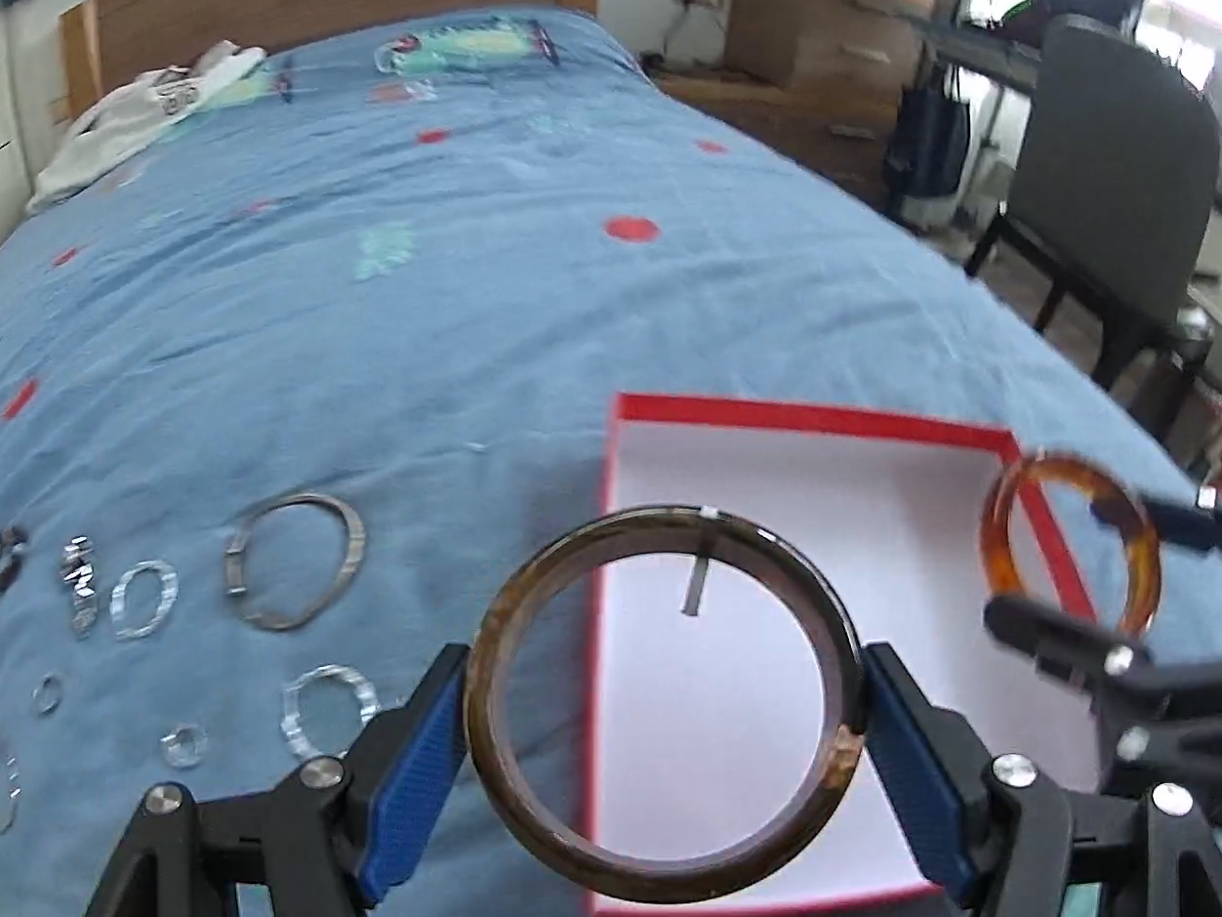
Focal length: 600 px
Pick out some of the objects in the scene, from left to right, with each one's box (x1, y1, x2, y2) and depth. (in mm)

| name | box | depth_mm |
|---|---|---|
| silver bangle | [224, 491, 366, 632] | 210 |
| silver ring | [281, 665, 380, 760] | 191 |
| wooden drawer cabinet | [657, 75, 897, 207] | 1539 |

